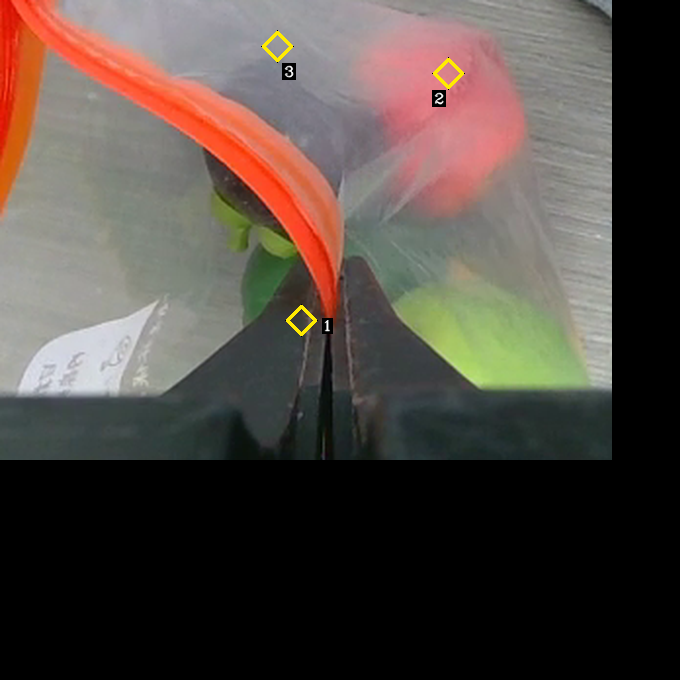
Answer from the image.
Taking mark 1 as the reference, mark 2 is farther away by 24.6 cm.
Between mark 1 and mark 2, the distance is 26.9 cm.
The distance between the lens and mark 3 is 37.1 cm.
